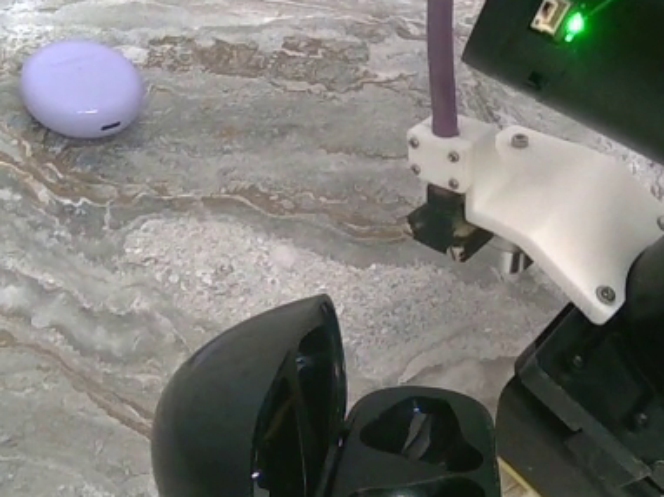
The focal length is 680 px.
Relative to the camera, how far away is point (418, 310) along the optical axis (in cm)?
29.7

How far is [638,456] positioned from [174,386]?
0.142m

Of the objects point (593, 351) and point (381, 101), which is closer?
point (593, 351)

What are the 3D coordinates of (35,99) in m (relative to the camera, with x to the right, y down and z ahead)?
(-0.122, -0.061, 0.300)

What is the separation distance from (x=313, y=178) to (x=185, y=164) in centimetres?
5.9

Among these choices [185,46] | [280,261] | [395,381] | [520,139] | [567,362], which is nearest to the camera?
[567,362]

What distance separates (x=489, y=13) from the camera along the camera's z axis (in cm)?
12.3

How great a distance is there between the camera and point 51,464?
0.226 m

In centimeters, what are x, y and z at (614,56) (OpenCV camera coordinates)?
(4.9, -3.3, 11.8)

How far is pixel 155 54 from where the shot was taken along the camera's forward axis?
1.168 ft

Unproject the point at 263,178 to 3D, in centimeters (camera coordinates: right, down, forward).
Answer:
(-3.1, -3.2, 32.3)

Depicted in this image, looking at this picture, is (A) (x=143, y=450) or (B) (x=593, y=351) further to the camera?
(A) (x=143, y=450)

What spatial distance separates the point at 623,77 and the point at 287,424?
3.44 inches

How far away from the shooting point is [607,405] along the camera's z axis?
0.176 meters

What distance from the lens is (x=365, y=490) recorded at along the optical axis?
2.98 inches

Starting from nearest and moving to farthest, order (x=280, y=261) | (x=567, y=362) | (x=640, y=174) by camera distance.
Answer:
(x=567, y=362)
(x=280, y=261)
(x=640, y=174)

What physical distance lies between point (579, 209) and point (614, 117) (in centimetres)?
7.6

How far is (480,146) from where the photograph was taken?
213 millimetres

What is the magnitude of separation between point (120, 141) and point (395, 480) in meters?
0.270

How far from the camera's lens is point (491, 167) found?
0.695 ft

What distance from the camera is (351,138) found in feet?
1.157

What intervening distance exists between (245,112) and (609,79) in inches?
9.67

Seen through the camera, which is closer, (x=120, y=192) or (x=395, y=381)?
(x=395, y=381)
